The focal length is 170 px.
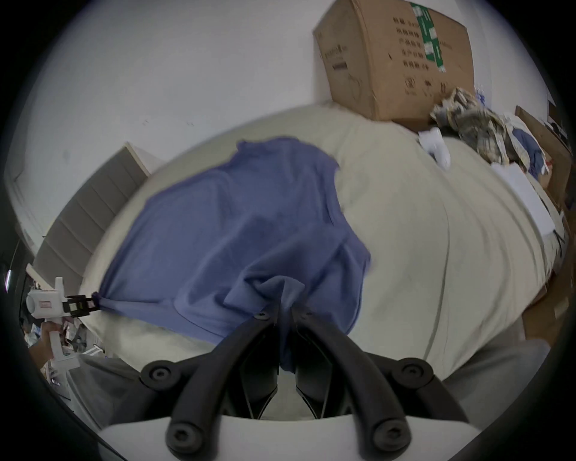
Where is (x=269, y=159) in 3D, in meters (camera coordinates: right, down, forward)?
(-0.040, -0.154, 0.344)

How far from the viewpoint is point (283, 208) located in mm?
247

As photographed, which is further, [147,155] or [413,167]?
[147,155]

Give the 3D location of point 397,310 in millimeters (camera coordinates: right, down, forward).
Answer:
(102, 74, 126)

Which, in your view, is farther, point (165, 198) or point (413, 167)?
point (165, 198)

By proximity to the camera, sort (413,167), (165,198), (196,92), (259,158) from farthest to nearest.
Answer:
(196,92) → (165,198) → (259,158) → (413,167)

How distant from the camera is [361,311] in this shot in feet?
0.455

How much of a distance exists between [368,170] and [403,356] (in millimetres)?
269

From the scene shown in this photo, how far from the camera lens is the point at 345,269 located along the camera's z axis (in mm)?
165

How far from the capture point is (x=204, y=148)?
746 mm

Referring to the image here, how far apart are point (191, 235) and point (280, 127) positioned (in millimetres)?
523

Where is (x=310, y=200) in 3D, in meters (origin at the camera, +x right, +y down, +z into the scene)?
(0.032, -0.045, 0.243)

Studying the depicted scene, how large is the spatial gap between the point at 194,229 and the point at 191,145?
1.075 meters

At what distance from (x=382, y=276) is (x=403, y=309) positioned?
40 mm

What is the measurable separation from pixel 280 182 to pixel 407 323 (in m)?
0.269

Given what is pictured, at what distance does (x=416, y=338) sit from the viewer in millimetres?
104

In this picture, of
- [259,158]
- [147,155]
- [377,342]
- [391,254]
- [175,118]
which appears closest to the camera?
[377,342]

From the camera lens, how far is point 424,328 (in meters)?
0.106

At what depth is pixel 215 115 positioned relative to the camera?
87.3cm

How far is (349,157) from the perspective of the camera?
301mm

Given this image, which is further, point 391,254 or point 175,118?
point 175,118

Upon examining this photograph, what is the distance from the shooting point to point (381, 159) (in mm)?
274

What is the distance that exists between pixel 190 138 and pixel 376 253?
4.281 ft
